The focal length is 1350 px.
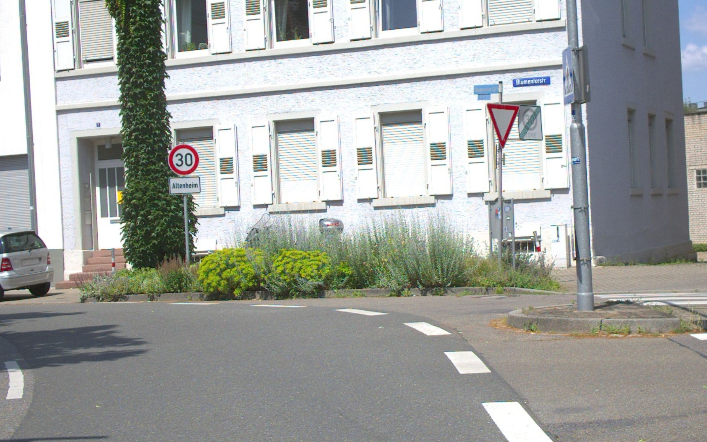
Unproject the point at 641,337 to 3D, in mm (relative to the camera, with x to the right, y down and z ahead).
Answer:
(2778, 1113, 13080)

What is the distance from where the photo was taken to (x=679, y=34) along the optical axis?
36.6m

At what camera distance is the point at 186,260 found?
26516 mm

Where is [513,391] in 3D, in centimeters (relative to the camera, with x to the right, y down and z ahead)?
(117, 123, 987)

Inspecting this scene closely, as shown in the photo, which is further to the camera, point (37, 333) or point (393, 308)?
point (393, 308)

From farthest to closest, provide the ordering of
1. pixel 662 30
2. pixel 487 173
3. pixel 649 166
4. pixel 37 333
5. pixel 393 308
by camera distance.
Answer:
pixel 662 30, pixel 649 166, pixel 487 173, pixel 393 308, pixel 37 333

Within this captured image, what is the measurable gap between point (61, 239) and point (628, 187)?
13.7 meters

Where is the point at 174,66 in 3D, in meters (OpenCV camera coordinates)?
(-3.52, -3.02, 26.58)

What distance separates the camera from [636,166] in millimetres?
31205

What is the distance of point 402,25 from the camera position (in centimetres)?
3052

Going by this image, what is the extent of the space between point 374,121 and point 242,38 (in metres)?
3.81

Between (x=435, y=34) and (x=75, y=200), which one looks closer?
(x=435, y=34)

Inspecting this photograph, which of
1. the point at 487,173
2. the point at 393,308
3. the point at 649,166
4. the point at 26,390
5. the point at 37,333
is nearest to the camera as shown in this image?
the point at 26,390

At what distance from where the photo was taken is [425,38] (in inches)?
1164

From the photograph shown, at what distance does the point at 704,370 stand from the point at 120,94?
2389cm

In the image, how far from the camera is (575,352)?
12207mm

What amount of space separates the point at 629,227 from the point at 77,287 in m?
13.0

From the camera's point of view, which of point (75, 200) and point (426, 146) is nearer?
point (426, 146)

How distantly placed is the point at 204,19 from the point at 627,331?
21.1m

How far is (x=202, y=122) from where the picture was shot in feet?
104

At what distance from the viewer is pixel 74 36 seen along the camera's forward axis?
32885mm

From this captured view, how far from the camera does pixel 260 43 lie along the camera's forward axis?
31056 millimetres

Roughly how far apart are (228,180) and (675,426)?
78.6ft
